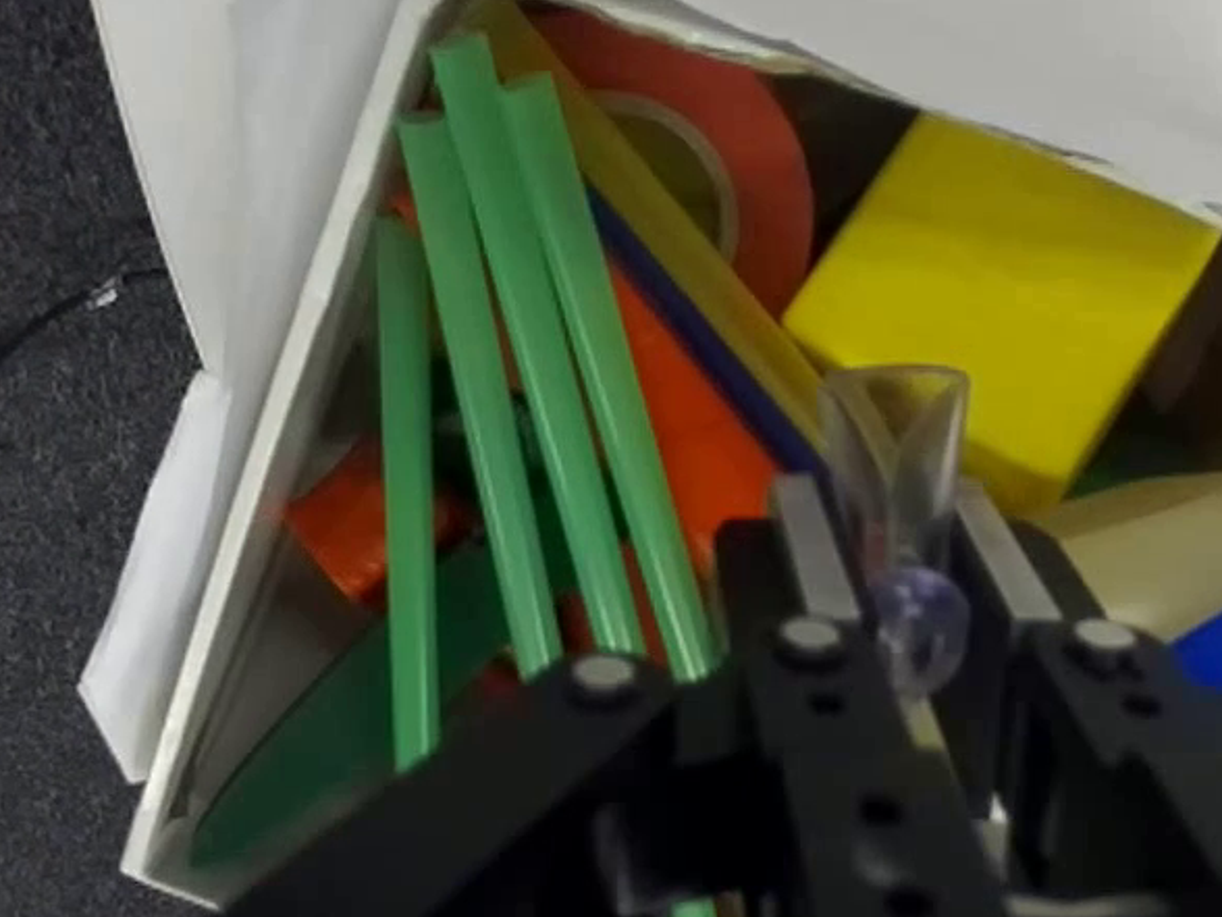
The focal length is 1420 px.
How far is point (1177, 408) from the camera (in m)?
0.30
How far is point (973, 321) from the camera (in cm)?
21.6
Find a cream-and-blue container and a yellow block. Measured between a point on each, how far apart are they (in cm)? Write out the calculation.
Cream-and-blue container: at (1187, 545), depth ~ 19.9 cm
Yellow block: at (1000, 281), depth ~ 21.6 cm
Offset across the image ~ 4.4 cm
Depth offset = 21.6 - 19.9 = 1.7 cm
Straight-line distance = sqrt(offset across the image**2 + depth offset**2) = sqrt(4.4**2 + 1.7**2) = 4.7 cm
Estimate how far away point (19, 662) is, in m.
1.32
